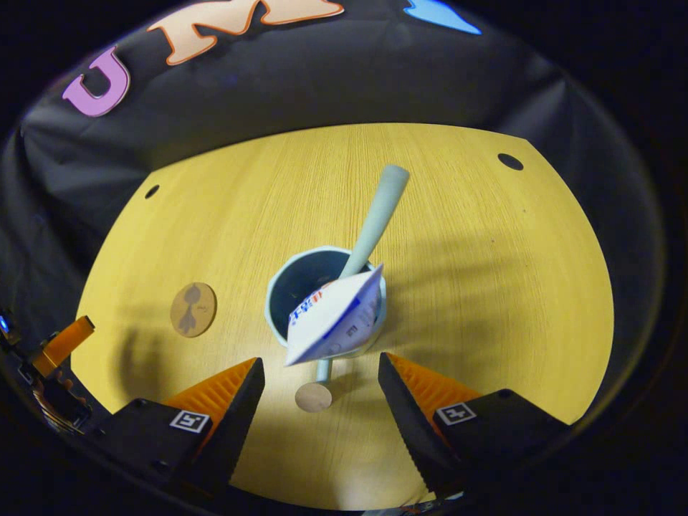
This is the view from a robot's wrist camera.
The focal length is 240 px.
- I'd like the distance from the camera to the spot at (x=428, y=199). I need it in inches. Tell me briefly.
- Looks like 11.4 inches.
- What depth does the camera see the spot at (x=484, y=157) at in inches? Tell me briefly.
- Maybe 12.9 inches.
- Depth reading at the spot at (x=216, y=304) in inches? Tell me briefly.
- Maybe 9.9 inches.
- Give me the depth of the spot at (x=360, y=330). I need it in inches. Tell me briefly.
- 3.8 inches from the camera.
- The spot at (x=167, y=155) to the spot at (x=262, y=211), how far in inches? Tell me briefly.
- My estimate is 17.6 inches.
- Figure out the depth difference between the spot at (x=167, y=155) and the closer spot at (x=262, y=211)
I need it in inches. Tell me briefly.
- 4.5 inches, approximately.
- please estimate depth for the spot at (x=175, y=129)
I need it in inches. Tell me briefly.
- 14.2 inches from the camera.
